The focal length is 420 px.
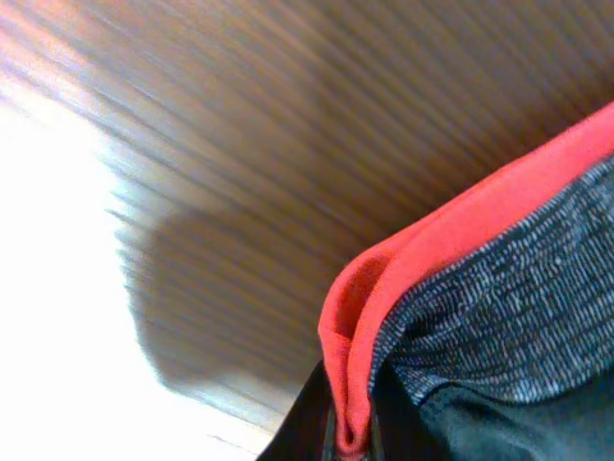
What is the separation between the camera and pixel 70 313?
88 mm

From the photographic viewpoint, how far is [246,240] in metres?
0.087

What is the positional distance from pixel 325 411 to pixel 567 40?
0.289 feet

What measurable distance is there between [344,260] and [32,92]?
0.213 feet

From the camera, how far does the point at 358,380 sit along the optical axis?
7.7 cm

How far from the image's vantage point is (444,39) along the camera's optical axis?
0.079 m

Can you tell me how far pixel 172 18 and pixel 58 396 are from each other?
8.0 centimetres

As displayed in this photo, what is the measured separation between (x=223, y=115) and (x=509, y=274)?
75mm

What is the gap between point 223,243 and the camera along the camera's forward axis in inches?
3.41

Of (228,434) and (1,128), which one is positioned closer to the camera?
(1,128)

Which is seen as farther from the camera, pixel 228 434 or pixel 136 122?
pixel 228 434

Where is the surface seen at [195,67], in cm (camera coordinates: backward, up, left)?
(-7.5, 2.9, 2.0)

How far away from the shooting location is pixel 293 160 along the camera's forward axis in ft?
0.273

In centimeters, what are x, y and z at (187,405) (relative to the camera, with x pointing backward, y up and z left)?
(-9.7, -4.0, 2.7)

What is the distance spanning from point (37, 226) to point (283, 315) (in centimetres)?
5.1

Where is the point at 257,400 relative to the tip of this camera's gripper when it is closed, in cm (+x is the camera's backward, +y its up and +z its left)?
(-0.4, -0.6, 1.9)

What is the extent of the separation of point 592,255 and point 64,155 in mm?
119

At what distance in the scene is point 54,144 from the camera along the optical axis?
7.7 centimetres

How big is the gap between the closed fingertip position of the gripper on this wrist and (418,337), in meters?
0.021

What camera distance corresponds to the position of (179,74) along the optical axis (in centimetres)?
7.5

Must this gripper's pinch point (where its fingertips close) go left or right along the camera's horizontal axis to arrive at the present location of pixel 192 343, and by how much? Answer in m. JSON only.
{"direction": "left", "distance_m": 0.032}

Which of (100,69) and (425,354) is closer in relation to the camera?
(100,69)

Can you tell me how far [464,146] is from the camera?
8.7 centimetres

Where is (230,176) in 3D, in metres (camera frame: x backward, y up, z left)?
(-0.082, 0.011, 0.015)
